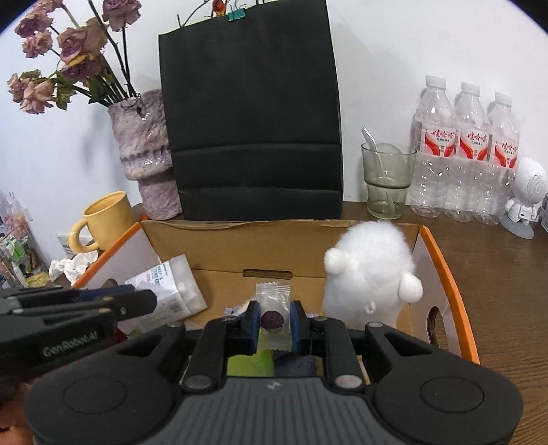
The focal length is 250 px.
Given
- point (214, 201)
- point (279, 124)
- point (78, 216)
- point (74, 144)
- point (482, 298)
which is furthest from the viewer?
point (78, 216)

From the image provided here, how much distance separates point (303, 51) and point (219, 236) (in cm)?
24.1

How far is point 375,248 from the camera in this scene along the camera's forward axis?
4.93 inches

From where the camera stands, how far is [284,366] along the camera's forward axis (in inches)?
7.11

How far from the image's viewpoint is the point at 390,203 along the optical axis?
36.2cm

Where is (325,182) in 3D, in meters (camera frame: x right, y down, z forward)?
(0.066, -0.084, 0.322)

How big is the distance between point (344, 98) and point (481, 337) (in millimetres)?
382

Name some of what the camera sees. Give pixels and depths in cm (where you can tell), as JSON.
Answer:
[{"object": "tall black paper bag", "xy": [253, 113], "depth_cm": 29.8}, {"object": "open cardboard box", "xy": [284, 243], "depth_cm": 26.7}, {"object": "glass tumbler", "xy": [387, 181]}, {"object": "small clear sachet", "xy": [274, 300]}, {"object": "fluffy white plush toy", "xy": [371, 274], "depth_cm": 12.4}]

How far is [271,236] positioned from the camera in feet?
0.871

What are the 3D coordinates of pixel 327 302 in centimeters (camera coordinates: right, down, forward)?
(3.3, 3.5, 15.3)

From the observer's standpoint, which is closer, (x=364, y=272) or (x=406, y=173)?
(x=364, y=272)

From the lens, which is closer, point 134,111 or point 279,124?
point 279,124

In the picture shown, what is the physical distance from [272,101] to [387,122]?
202mm

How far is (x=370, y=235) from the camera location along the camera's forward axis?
0.130 metres

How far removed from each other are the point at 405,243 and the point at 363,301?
3.9 centimetres

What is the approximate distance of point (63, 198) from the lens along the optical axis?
28.77 inches

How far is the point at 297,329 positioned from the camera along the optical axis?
0.101 meters

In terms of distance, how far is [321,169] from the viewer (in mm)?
313
